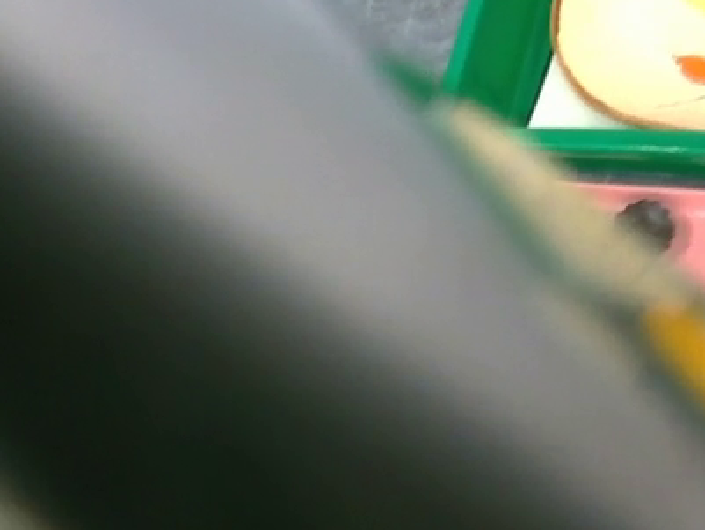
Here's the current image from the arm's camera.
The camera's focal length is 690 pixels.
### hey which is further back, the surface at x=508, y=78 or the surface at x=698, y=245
The surface at x=508, y=78.

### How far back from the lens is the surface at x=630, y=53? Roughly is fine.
37 centimeters.

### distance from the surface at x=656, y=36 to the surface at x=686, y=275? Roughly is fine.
13 centimeters.

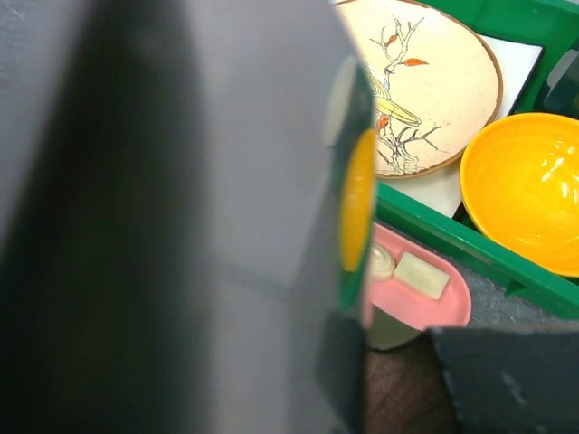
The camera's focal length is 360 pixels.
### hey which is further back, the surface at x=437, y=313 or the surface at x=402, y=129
The surface at x=402, y=129.

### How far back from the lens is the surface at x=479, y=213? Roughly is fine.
24 centimeters.

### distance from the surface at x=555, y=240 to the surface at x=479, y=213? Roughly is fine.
6 centimeters.

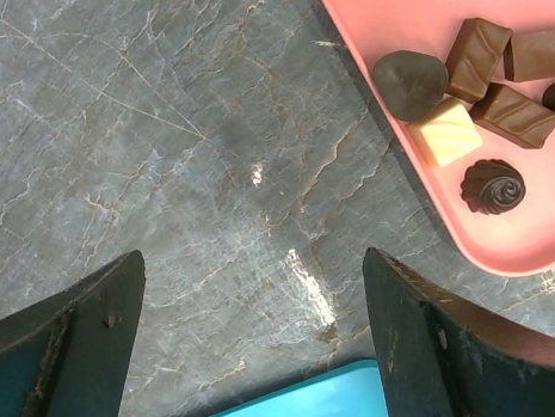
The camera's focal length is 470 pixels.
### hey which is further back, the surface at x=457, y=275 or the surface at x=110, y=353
The surface at x=457, y=275.

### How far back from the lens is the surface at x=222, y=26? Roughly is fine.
24 centimeters.

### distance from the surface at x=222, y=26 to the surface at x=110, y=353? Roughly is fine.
18 centimeters.

